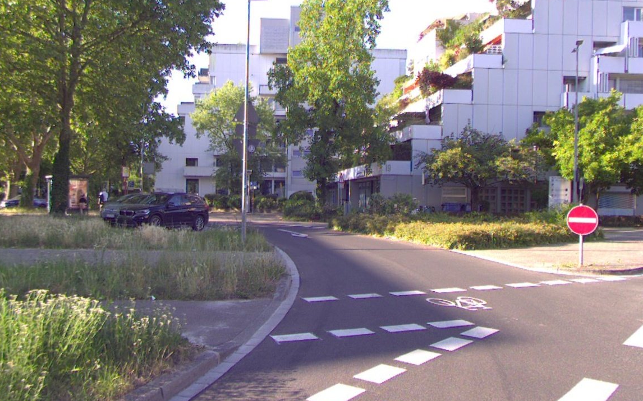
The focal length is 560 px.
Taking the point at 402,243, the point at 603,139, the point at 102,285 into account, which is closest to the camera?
the point at 102,285

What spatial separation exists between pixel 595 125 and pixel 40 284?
36.8m

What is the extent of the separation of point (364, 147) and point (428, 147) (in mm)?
5451

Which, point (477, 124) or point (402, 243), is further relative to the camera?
point (477, 124)

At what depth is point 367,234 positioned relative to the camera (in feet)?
69.0

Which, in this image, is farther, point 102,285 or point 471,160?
point 471,160

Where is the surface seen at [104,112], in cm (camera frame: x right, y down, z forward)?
(-1086, -423, 2692)

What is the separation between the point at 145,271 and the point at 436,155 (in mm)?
34178

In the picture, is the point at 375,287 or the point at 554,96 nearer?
the point at 375,287

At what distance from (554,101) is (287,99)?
71.0 feet

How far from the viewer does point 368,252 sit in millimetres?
14471

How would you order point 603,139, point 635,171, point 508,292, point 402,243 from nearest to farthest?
point 508,292 < point 402,243 < point 603,139 < point 635,171

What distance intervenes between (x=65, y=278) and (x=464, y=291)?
604 centimetres

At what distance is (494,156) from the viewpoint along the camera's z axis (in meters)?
38.0

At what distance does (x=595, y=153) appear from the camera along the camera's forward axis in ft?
120

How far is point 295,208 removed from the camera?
1697 inches

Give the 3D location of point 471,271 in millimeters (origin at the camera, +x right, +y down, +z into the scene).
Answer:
(2812, 1300, 10888)

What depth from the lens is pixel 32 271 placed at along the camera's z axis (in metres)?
7.81

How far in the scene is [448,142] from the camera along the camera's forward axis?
3957 centimetres

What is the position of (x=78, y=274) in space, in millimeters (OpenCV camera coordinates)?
(-3688, 1089, 8135)

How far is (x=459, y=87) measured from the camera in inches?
1752

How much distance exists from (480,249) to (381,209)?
9.66 m

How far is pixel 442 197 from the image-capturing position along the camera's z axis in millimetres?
44463
